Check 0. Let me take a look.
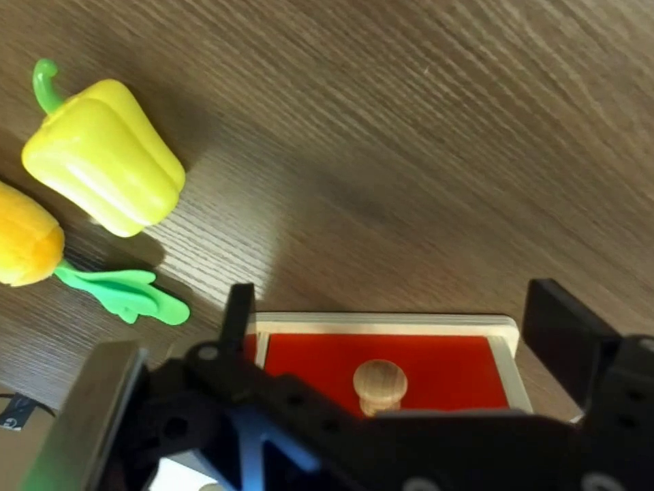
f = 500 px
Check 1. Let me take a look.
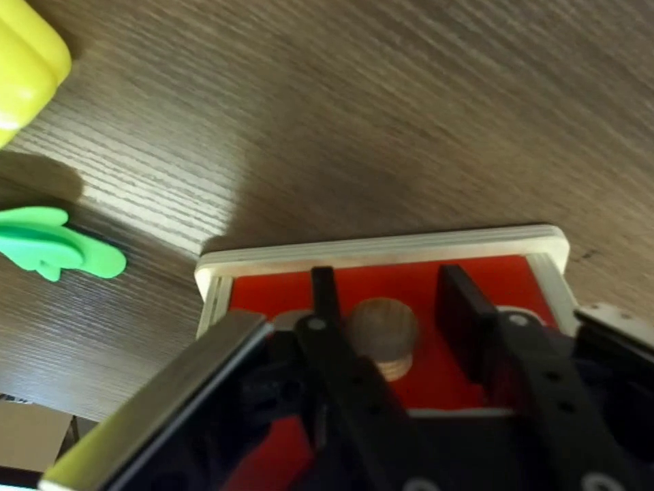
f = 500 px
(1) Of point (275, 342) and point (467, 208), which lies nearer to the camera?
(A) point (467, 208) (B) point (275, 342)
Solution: B
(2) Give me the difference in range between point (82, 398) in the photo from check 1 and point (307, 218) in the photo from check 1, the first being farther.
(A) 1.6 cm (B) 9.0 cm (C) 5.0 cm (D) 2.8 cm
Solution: B
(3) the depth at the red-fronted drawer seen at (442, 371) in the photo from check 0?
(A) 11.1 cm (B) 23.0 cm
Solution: B
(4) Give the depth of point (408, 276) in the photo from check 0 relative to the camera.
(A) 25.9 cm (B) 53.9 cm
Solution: A
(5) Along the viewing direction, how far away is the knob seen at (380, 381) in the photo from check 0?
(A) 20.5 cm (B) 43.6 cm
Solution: A
